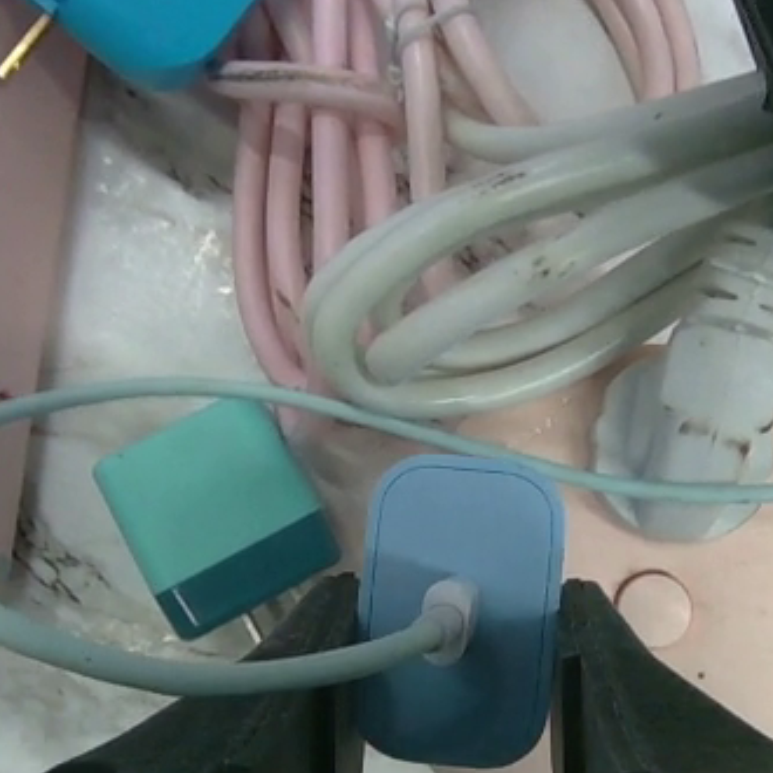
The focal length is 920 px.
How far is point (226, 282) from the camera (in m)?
0.23
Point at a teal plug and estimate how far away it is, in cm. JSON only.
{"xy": [221, 518], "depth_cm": 20.1}
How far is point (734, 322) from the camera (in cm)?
15.7
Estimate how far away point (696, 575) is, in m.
0.18
